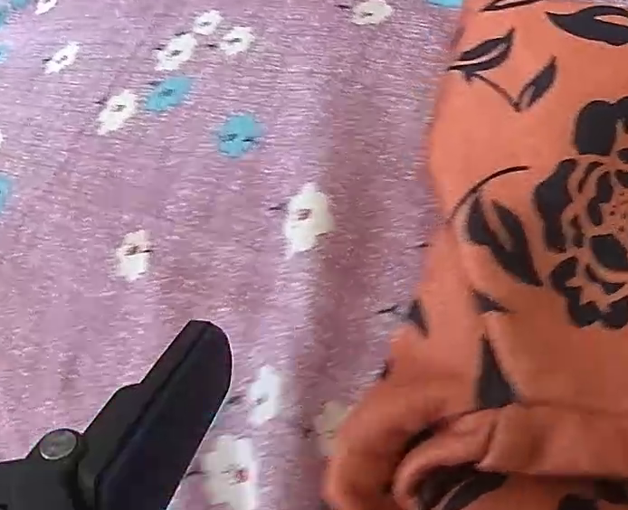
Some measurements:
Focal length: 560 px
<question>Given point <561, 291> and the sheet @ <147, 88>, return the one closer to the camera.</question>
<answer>point <561, 291></answer>
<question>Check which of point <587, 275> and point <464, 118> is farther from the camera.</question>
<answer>point <464, 118></answer>
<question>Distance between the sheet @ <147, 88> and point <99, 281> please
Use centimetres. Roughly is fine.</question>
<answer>10</answer>
